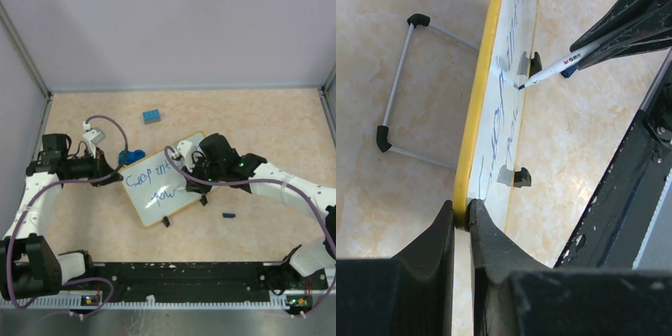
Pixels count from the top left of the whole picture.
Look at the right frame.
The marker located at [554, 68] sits 26.9 centimeters from the camera.
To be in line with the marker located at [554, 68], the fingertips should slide 8.0 centimeters right.
